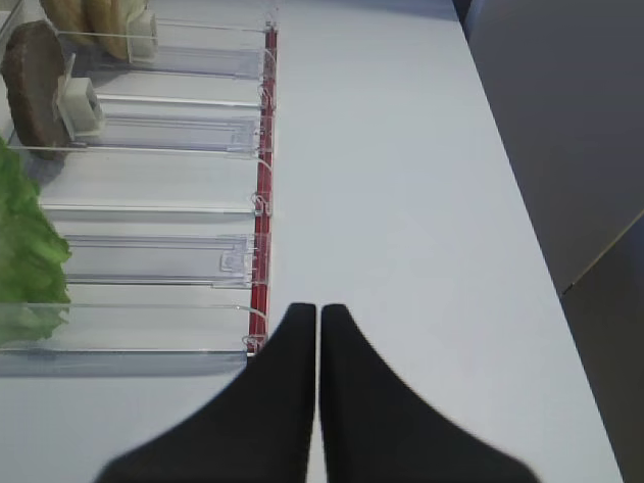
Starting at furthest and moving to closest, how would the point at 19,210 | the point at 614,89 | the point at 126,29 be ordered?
the point at 614,89, the point at 126,29, the point at 19,210

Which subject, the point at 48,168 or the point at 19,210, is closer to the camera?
the point at 19,210

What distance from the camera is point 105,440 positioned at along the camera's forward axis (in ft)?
0.966

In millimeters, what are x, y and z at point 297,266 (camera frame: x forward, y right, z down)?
(369, -18, 18)

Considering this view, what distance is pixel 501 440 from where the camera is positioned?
32.0cm

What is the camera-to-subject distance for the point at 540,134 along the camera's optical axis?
808mm

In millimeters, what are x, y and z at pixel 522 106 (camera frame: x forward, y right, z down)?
(777, 313, -211)

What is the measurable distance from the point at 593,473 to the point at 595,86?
0.575m

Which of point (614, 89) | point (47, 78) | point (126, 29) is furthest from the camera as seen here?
point (614, 89)

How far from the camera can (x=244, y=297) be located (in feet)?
1.149

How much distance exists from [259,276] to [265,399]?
0.270 m

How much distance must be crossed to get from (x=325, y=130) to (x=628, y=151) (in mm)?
535

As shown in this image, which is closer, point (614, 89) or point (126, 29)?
point (126, 29)

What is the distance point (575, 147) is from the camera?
0.796 metres

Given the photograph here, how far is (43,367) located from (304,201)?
213 mm

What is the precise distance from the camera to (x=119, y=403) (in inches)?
12.05

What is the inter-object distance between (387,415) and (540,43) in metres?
0.747

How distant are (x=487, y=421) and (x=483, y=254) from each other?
0.421 feet

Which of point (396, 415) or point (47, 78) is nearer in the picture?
point (396, 415)

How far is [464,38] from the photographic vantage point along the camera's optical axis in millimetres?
569

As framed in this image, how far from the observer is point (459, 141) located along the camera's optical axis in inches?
18.36

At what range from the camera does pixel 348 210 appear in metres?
0.406

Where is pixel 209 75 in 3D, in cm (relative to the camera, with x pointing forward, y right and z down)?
(49.1, -11.1, -16.5)
